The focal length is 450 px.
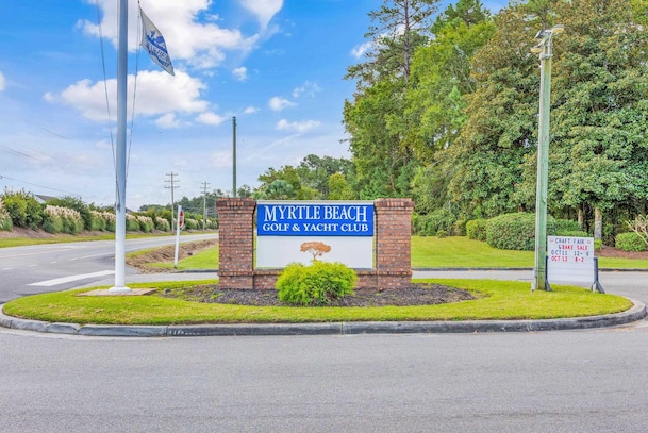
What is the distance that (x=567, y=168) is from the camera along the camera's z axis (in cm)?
2249

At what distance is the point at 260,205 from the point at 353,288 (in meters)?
2.77

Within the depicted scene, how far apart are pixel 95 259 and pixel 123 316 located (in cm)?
1349

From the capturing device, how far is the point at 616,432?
3457 mm

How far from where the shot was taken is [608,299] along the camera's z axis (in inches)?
348

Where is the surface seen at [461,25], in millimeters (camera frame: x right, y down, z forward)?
(10046, -14015, 32948)

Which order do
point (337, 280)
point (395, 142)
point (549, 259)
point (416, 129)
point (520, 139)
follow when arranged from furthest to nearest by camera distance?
point (395, 142)
point (416, 129)
point (520, 139)
point (549, 259)
point (337, 280)

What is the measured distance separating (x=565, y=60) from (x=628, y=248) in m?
9.89

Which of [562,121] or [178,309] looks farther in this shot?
[562,121]

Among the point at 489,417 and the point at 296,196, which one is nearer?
the point at 489,417

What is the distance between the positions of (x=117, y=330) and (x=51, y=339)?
87 cm

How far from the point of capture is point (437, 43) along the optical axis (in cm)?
3376

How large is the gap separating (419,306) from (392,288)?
6.13 feet

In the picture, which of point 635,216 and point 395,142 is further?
point 395,142

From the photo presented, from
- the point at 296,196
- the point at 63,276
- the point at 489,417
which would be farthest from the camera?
the point at 296,196

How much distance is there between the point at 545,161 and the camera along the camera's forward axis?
10.0 m

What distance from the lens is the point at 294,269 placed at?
8672mm

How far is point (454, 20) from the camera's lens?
35.3 meters

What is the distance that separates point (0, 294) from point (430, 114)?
1042 inches

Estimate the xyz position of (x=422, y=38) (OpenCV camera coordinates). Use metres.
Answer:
(9.41, -16.90, 42.81)

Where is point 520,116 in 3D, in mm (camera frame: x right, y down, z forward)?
(10873, -5524, 24904)

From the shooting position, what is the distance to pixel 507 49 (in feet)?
85.3

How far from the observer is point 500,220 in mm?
23195
